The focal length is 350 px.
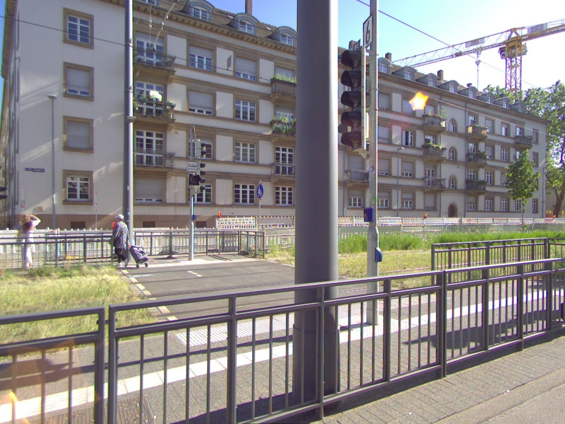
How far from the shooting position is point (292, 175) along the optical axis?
2.73 meters

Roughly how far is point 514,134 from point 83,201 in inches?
2026

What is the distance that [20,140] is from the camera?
19694 mm

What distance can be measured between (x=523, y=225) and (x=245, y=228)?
2457cm

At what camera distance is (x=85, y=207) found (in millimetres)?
21446

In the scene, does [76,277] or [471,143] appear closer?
[76,277]

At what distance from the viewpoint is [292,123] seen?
2.73 metres

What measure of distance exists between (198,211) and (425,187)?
81.6ft

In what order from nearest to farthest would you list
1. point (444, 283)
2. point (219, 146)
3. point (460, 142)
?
point (444, 283) → point (219, 146) → point (460, 142)

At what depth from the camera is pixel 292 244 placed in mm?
2744

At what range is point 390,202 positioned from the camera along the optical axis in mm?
35683

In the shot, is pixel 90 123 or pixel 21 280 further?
pixel 90 123

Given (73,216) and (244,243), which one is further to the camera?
(73,216)

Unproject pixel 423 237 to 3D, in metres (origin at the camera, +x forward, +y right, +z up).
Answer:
(20.38, 8.17, -1.41)

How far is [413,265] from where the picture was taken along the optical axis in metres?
10.4

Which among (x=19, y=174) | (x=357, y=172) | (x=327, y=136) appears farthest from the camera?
(x=357, y=172)

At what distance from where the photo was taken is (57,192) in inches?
813

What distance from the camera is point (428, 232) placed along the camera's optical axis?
20291mm

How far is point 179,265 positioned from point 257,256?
3174mm

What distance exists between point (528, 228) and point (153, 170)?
25898mm

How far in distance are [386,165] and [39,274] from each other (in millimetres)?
32438

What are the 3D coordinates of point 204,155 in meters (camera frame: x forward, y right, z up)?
(25.69, -5.81, 4.00)

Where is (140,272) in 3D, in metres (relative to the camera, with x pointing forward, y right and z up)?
(8.97, -3.73, -1.52)
